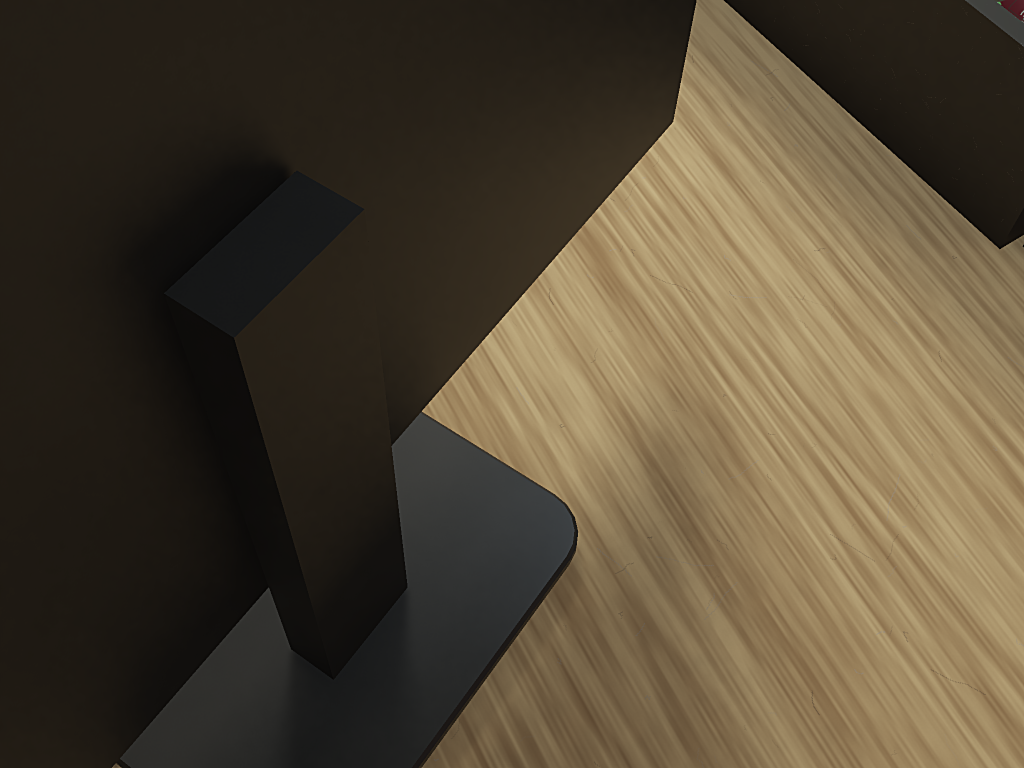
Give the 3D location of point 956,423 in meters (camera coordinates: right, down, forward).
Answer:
(0.235, 0.021, 0.640)

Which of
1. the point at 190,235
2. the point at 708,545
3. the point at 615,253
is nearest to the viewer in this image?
the point at 190,235

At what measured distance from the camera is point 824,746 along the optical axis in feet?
1.79

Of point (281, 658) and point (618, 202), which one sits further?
point (618, 202)

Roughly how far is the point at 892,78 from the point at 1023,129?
0.09m

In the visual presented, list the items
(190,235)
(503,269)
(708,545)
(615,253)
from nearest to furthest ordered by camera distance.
(190,235)
(503,269)
(708,545)
(615,253)

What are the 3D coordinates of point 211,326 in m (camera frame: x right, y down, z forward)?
(-0.080, -0.015, 0.322)

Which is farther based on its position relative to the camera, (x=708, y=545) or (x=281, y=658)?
(x=708, y=545)

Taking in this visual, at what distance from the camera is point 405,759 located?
1.729 ft

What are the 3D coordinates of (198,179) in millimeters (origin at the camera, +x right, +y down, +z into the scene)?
(-82, -53, 315)

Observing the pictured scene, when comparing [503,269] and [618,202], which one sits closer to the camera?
[503,269]

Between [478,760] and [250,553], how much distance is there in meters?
0.15

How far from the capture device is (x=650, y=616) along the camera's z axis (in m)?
0.58

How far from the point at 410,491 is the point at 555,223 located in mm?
150

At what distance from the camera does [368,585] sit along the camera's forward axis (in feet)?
1.70

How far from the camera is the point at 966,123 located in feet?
2.24

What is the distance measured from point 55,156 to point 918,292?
0.54 metres

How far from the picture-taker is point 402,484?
60.0cm

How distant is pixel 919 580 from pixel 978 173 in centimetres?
24.9

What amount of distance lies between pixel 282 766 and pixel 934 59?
50.9cm

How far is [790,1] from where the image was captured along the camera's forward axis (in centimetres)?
76.0

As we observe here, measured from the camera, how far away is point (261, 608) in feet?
1.85

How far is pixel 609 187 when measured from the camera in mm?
610
